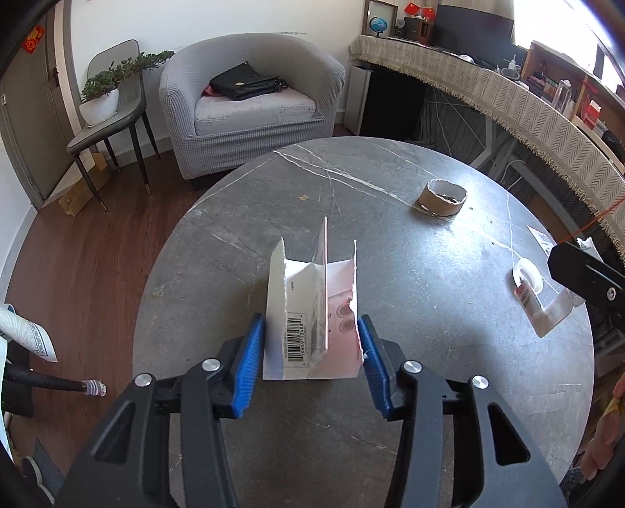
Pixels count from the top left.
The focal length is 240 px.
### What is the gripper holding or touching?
An open cardboard box

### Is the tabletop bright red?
No, it's grey.

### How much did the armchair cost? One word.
Unknown

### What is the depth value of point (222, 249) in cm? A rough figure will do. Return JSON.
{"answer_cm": 17}

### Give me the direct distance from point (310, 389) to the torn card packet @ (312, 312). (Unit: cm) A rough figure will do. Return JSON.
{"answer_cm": 4}

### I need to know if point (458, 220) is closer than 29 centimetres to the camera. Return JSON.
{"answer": true}

